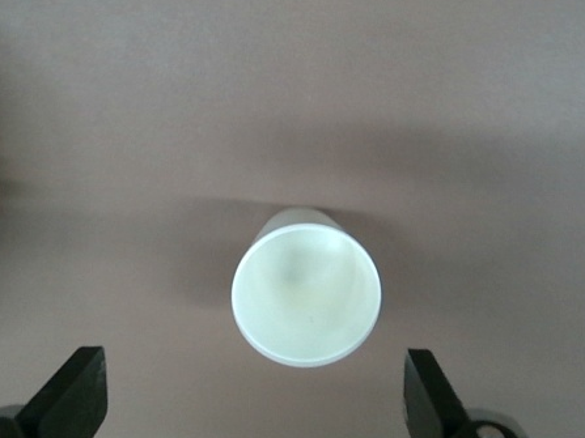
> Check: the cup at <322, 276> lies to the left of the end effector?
No
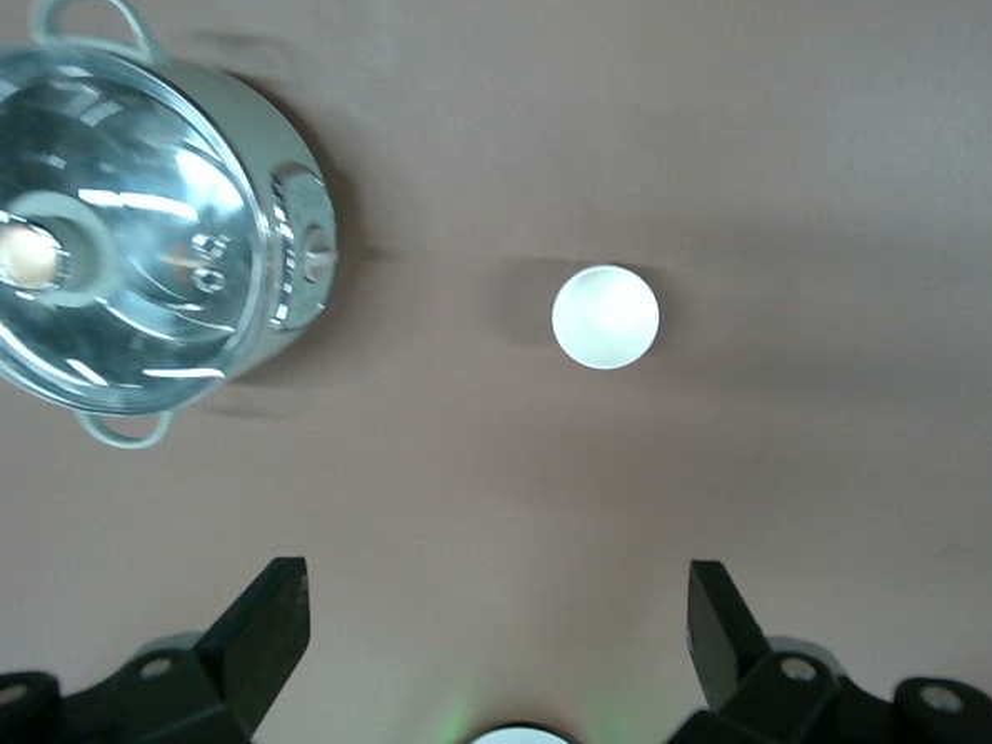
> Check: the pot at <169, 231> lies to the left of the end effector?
Yes
